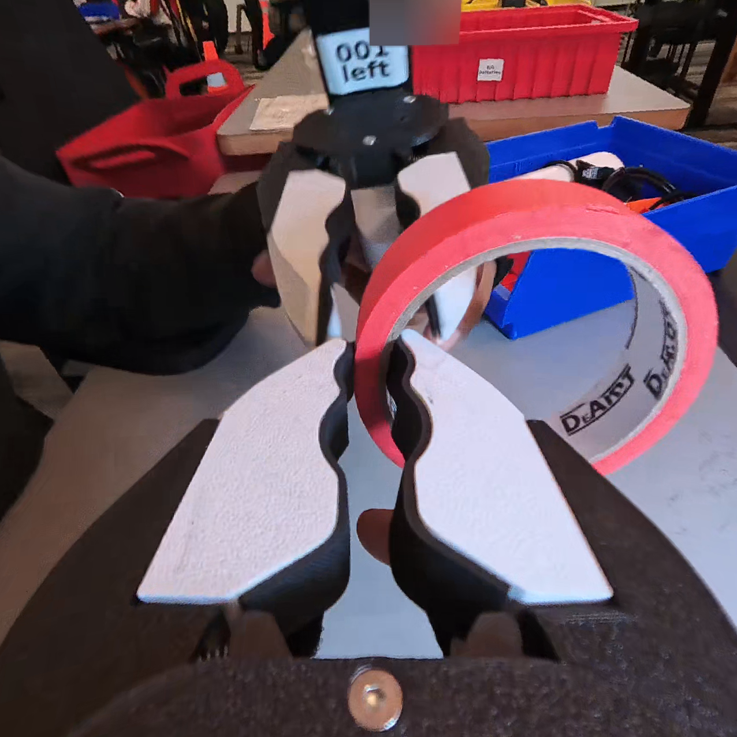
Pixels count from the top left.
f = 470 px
The camera is separated from the spot at pixel (x=233, y=359) by 424 mm.
Between the red crate at pixel (x=529, y=58) and the spot at pixel (x=226, y=720), the one that comes first in depth is the spot at pixel (x=226, y=720).
Measured from the camera, the farther of the spot at pixel (x=568, y=232) and the spot at pixel (x=189, y=54) is the spot at pixel (x=189, y=54).
The camera's distance to the spot at pixel (x=585, y=494) comes out to 77 mm.
The camera sees the spot at pixel (x=578, y=587) at a depth of 63 mm.
In the real scene, the spot at pixel (x=684, y=28) and the red crate at pixel (x=529, y=58) are separated by 3082 mm, point to point.
From the spot at pixel (x=233, y=359) to the spot at pixel (x=226, y=720) it is 394 mm.
